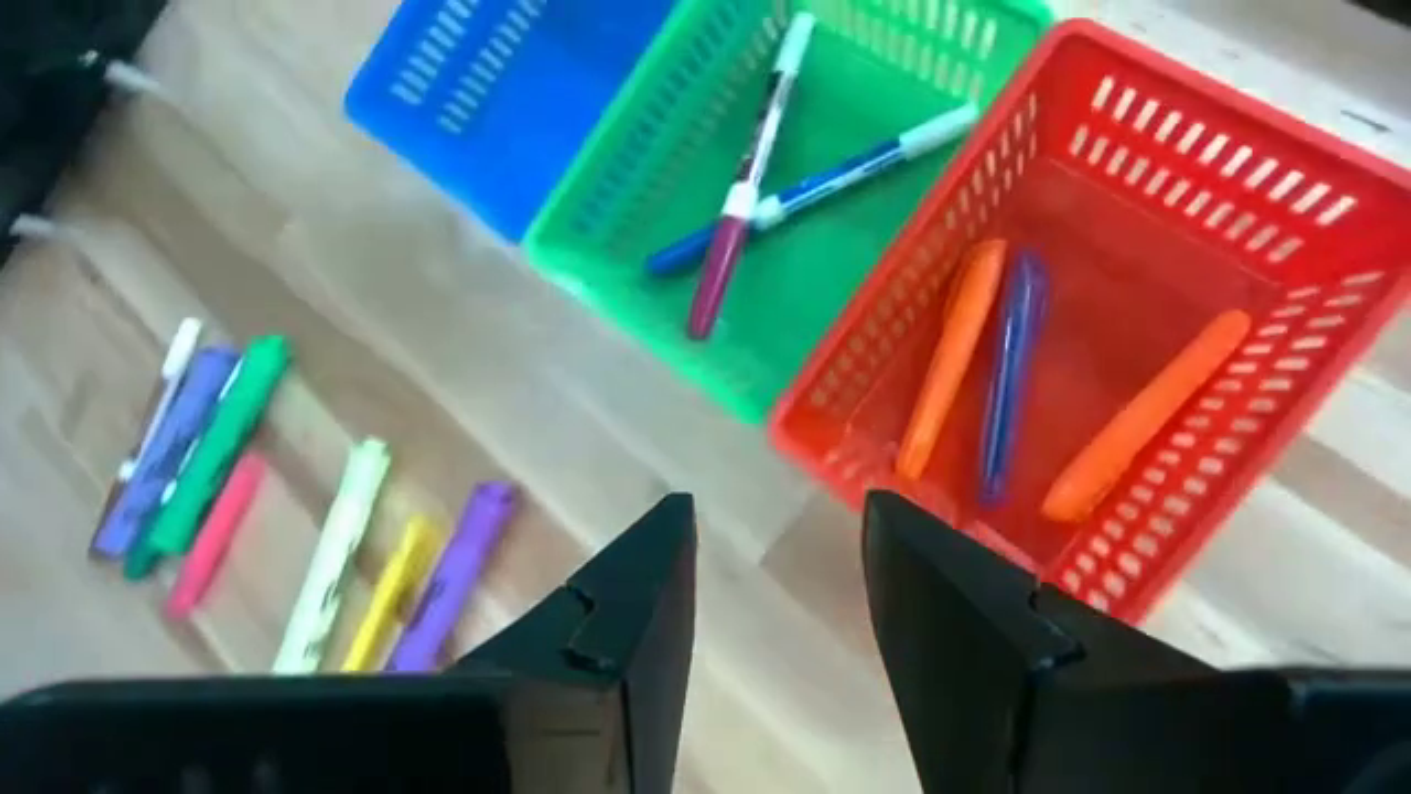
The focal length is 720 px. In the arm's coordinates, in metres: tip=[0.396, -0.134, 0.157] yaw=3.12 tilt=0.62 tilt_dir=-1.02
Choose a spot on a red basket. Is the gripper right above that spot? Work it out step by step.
Red basket: pixel (1167, 263)
Going straight down, the gripper lands at: (911, 514)
Error right in the image ≈ 0.087 m
Error up in the image ≈ 0.084 m
Image right, in the arm's axes = (cos(yaw), sin(yaw)) = (cos(3.12), sin(3.12)) = (-1.000, 0.022)
Image up, in the arm's axes = (-sin(yaw), cos(yaw)) = (-0.022, -1.000)
Move = error right × image right + error up × image up = 0.087 × (-1.000, 0.022) + 0.084 × (-0.022, -1.000) = (-0.089, -0.082) m
Goal = tip + move = (0.396, -0.134) + (-0.089, -0.082) = (0.307, -0.216) m
Distance to move = √((-0.089)² + (-0.082)²) = 0.121 m
Lined up (within 0.02 m)? 0.121 ≥ 0.02, so no
